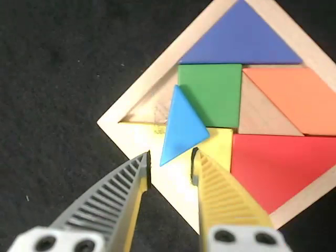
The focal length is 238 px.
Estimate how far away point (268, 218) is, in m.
0.083
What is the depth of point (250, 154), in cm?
13.7
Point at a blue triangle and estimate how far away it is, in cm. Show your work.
Position in the image: (181, 125)
Opposite edges: (166, 125), (208, 132)
Size in the image = √((208 − 166)² + (132 − 125)²) = 43 px
Actual size ≈ 2.4 cm
Depth = focal length × actual size / size in the image = 238 × 2.4 / 43 = 13.3 cm
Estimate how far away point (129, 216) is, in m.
0.095
